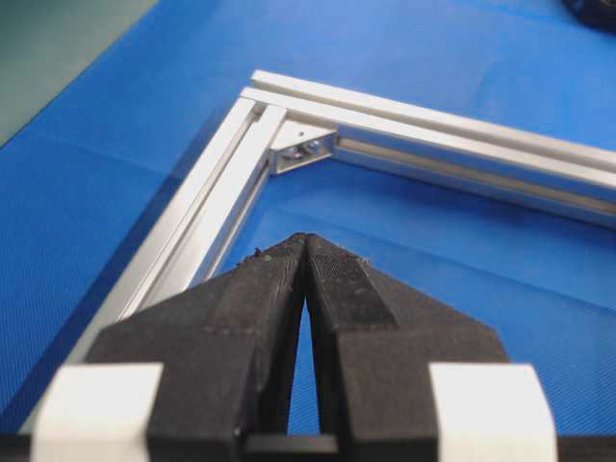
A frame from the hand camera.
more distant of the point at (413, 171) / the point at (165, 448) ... the point at (413, 171)
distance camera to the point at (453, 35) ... 0.452 meters
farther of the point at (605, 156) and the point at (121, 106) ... the point at (121, 106)
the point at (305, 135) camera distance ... 0.339 meters
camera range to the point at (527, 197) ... 0.328 meters
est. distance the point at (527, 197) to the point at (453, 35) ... 0.177 meters
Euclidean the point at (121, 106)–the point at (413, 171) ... 0.182 meters
